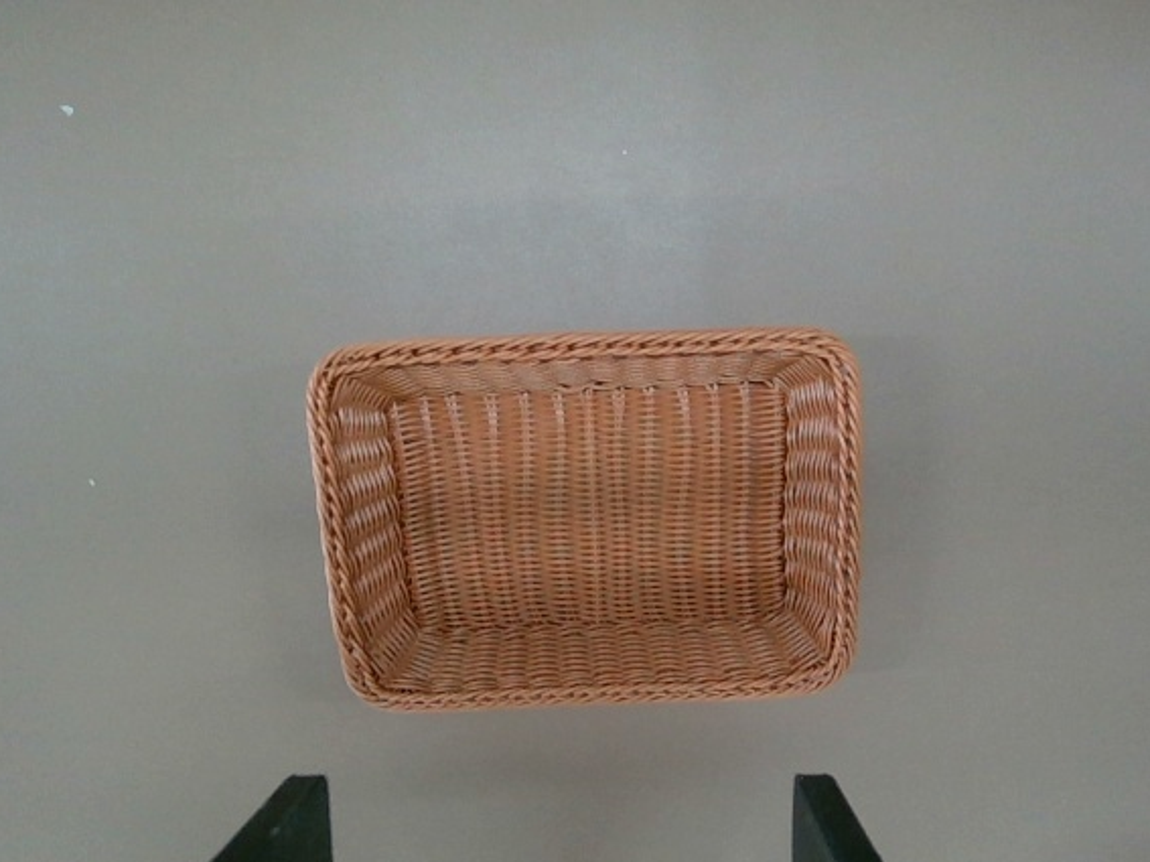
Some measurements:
<question>Length of the basket?</question>
<answer>~13.4 in</answer>
<question>Give the depth of the basket relative to the camera.</question>
<answer>~20.0 in</answer>
<question>Is the breadth of the basket smaller than 6.8 in? (yes/no)</question>
<answer>No</answer>
